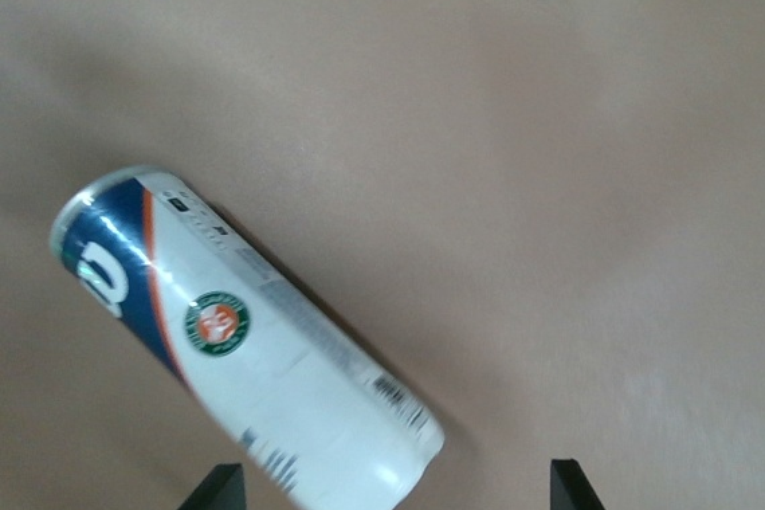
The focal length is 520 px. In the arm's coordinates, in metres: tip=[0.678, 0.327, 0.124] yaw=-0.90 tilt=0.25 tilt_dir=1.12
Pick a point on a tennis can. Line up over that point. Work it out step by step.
Tennis can: pixel (341, 435)
Spot straight below the gripper: (426, 427)
Error right in the image: about -0.035 m
Error up in the image: about 0.000 m
Image right, in the arm's axes = (cos(yaw), sin(yaw)) = (cos(-0.90), sin(-0.90)) = (0.622, -0.783)
Image up, in the arm's axes = (-sin(yaw), cos(yaw)) = (0.783, 0.622)
Move = error right * image right + error up * image up = -0.035 * (0.622, -0.783) + 0.000 * (0.783, 0.622) = (-0.022, 0.027) m
Target = tip + move = (0.678, 0.327) + (-0.022, 0.027) = (0.656, 0.354) m
Distance to move = sqrt((-0.022)^2 + 0.027^2) = 0.035 m
Already lined up (within 0.02 m)? 0.035 >= 0.02, so no
